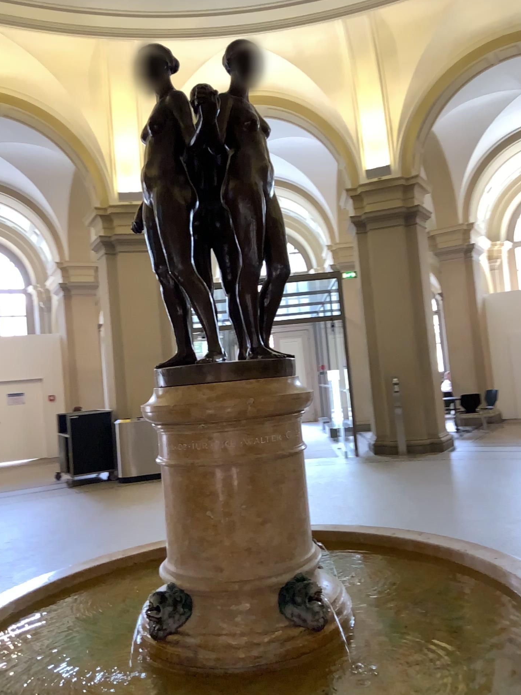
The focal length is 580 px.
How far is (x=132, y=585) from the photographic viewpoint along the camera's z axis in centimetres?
237

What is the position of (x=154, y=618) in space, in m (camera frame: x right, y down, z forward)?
(-0.29, 0.74, 1.61)

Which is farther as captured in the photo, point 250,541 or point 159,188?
point 159,188

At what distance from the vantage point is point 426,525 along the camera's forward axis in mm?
2448

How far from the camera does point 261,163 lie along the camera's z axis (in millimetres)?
1750

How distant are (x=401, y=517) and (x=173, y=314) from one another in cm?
156

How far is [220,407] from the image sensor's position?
62.7 inches

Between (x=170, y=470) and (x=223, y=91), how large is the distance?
1.16m

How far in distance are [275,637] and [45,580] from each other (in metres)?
1.11

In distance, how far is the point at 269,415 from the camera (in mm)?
1640

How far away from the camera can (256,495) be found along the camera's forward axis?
1.62 metres

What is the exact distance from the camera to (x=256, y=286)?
1.75 meters

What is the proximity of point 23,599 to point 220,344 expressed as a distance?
46.6 inches

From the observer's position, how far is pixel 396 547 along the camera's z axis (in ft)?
7.85

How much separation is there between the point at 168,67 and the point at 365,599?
73.0 inches

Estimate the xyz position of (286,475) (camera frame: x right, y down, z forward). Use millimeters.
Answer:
(74, 368, 1671)

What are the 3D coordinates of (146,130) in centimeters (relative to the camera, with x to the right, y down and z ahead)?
(-34, -65, 174)

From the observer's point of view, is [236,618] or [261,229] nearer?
[236,618]

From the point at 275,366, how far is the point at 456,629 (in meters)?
0.97

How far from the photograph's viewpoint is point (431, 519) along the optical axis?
2.56 metres
